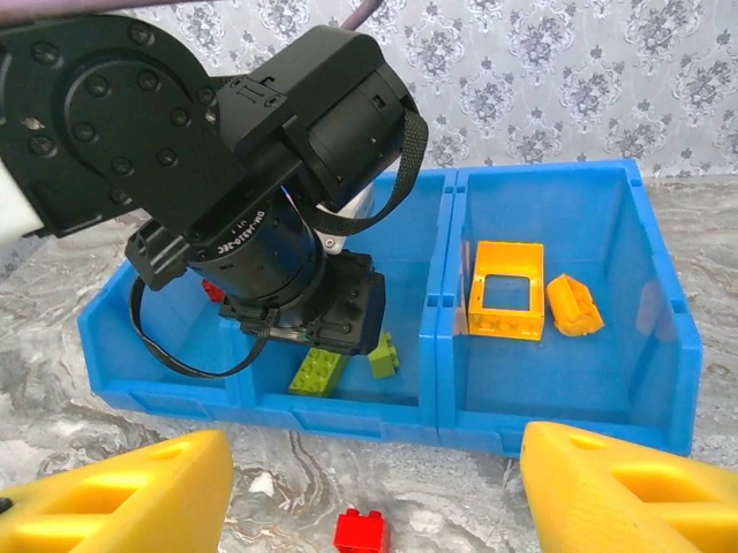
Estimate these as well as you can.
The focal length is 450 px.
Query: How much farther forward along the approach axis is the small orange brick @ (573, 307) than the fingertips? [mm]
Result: roughly 268 mm
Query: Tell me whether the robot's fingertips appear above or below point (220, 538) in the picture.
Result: above
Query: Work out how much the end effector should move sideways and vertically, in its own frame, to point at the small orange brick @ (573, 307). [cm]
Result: right by 17.4 cm, down by 11.6 cm
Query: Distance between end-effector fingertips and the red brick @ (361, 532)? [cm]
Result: roughly 23.9 cm
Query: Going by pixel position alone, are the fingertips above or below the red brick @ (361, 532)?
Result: above
